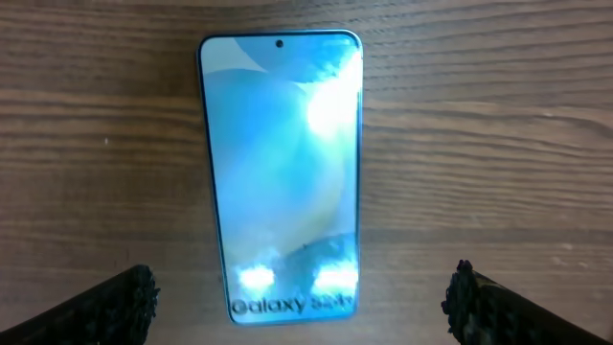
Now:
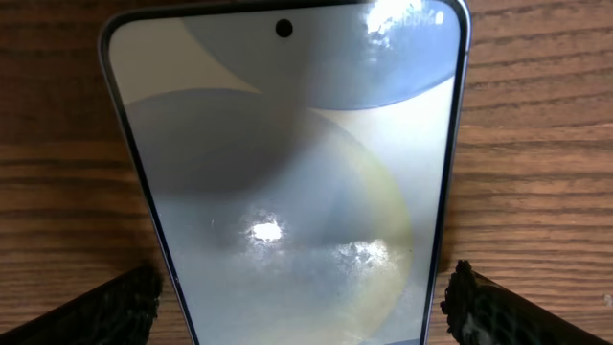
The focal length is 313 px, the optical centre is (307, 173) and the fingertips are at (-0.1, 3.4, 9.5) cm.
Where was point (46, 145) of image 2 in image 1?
[155, 98]
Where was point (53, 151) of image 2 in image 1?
[158, 102]
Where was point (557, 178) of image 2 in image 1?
[425, 132]
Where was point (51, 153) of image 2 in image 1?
[157, 103]
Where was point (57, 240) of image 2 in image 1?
[147, 155]
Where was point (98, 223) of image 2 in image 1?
[173, 146]
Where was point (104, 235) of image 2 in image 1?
[175, 154]
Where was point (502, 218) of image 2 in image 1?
[399, 156]
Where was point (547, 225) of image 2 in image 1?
[425, 162]
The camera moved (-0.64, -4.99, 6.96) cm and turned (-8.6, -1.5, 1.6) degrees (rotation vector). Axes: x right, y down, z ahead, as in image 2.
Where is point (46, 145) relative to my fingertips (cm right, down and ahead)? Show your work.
In image 1: (155, 98)
Lens distortion: small
With the camera's turn undone = (155, 98) rotated by (8.6, 1.5, -1.6) degrees = (155, 52)
Parallax in x = 155 - 46 = 109 px
Pixels from centre = 155 - 307 = -152 px
Depth = (focal length * move right - pixels from centre * move ahead) / parallax = (313 * (-0.64) - (-152) * 6.96) / 109 = (-200.32 - (-1057.92)) / 109 = 857.6 / 109 = 7.9 cm
Right of the camera = (x - centre x) * depth / focal length = (46 - 307) * 7.9 / 313 = -6.6 cm
Down from the camera = (y - centre y) * depth / focal length = (145 - 173) * 7.9 / 313 = -0.7 cm
From the fingertips = (right, down, depth) - fingertips = (-6.6, -0.7, 7.9) - (-0.1, 3.4, 9.5) = (-6.5, -4.1, -1.6) cm
Between the fingers? no
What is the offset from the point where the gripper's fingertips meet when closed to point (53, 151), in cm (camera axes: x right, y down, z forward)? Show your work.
In image 1: (158, 102)
Lens distortion: small
With the camera's turn undone = (158, 102) rotated by (8.6, 1.5, -1.6) degrees = (159, 56)
Parallax in x = 159 - 53 = 106 px
Pixels from centre = 159 - 307 = -148 px
Depth = (focal length * move right - pixels from centre * move ahead) / parallax = (313 * (-0.64) - (-148) * 6.96) / 106 = (-200.32 - (-1030.08)) / 106 = 829.76 / 106 = 7.8 cm
Right of the camera ≈ -6.5 cm
Down from the camera ≈ -0.5 cm
From the fingertips = (right, down, depth) - fingertips = (-6.5, -0.5, 7.8) - (-0.1, 3.4, 9.5) = (-6.4, -3.9, -1.7) cm
Between the fingers? no
